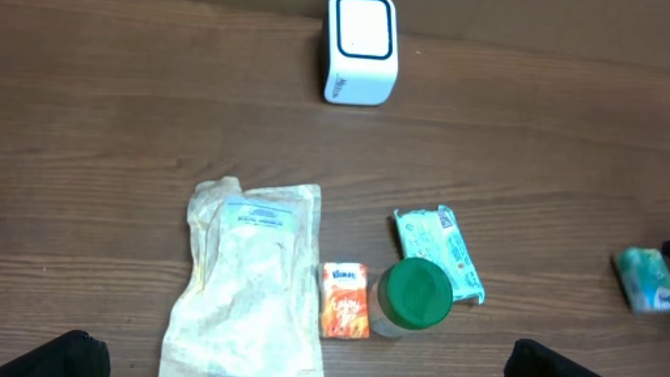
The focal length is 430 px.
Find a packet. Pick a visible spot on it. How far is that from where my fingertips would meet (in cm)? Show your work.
Where the fingertips would meet: pixel (298, 357), depth ≈ 9.5 cm
Packet: pixel (343, 275), depth ≈ 44.1 cm
Ahead = object depth - fingertip depth = 44.1 - 9.5 = 34.6 cm
Right of the fingertips ≈ 4.3 cm
Down from the fingertips ≈ 3.7 cm
Distance = √(ahead² + right² + down²) = √(34.6² + 4.3² + 3.7²) = 35.1 cm
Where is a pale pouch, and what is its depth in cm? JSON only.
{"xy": [241, 347], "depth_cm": 40.3}
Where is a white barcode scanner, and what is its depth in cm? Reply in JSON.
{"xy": [360, 21], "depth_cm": 52.8}
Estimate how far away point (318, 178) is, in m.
0.519
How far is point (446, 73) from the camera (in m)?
0.630
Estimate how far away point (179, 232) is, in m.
0.460
